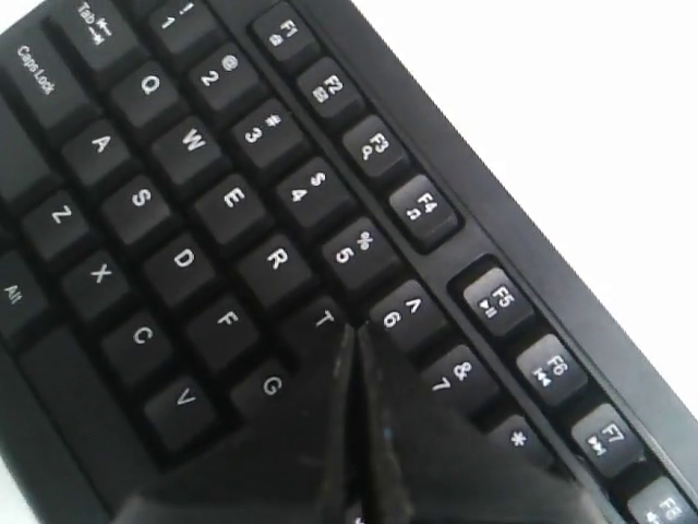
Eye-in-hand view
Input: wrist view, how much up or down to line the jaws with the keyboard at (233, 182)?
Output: Up 4cm
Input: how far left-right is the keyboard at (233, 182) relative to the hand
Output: Left 3cm
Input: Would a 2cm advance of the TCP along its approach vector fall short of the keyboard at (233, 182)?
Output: Yep
